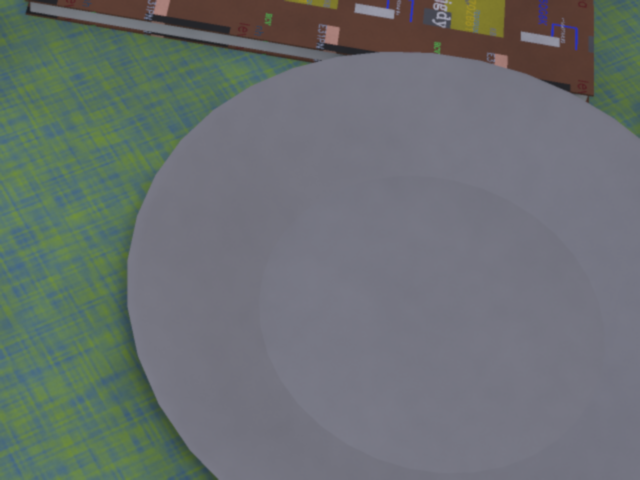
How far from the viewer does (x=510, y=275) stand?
0.567 meters

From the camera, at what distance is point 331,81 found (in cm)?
59.2

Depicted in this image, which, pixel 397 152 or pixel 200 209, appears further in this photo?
pixel 397 152

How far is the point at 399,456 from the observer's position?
0.515 metres

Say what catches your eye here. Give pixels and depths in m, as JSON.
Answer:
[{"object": "plate", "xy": [396, 278], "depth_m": 0.560}]

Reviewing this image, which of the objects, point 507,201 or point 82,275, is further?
point 507,201

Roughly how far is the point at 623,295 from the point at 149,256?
186 millimetres

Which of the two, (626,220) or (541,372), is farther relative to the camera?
(626,220)

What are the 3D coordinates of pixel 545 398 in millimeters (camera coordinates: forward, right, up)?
(536, 84, -59)

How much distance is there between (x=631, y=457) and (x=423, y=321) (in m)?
0.092

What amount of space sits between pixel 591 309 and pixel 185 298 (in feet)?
0.523

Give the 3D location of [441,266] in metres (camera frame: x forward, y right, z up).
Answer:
(0.566, 0.048, -0.010)

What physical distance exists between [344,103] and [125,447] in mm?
173

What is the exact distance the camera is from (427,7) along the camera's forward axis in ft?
2.103

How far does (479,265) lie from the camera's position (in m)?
0.568

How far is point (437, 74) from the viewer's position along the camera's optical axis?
0.601 m

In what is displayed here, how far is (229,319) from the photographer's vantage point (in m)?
0.534

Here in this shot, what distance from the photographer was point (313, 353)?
0.535 m
